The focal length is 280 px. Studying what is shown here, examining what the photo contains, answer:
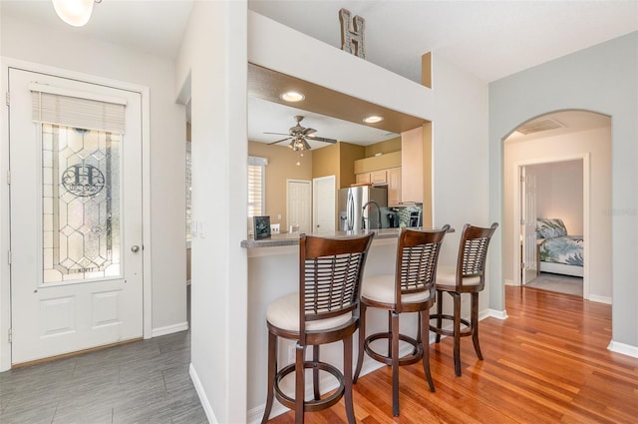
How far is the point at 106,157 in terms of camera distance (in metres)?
2.66

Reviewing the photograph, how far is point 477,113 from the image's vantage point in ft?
11.0

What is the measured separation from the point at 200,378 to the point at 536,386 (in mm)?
2390

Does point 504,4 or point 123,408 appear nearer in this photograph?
point 123,408

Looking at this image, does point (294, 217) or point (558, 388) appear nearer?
point (558, 388)

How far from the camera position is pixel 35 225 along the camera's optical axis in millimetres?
2348

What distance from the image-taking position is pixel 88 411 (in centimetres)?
178

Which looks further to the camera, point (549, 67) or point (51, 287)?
point (549, 67)

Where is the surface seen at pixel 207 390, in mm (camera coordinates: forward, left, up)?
(1785, 700, -1124)

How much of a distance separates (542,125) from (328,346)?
4326 millimetres

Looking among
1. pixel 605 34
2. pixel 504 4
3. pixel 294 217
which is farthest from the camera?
pixel 294 217

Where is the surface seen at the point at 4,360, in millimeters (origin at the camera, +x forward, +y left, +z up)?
(2225, 2469, -1166)

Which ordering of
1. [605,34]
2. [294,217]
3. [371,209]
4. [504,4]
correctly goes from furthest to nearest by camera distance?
[294,217] > [371,209] > [605,34] > [504,4]

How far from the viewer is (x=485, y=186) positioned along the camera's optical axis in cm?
346

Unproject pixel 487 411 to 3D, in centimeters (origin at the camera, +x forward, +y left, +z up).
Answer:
(180, -107, -126)

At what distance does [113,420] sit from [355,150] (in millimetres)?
5966

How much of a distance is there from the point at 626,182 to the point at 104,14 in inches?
185

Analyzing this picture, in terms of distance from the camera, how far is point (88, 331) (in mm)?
2547

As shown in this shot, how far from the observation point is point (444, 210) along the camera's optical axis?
2.91 metres

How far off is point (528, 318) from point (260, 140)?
17.4 feet

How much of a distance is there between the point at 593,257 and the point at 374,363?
4.03m

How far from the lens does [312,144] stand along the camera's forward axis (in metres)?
6.34

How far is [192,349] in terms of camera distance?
2135 mm
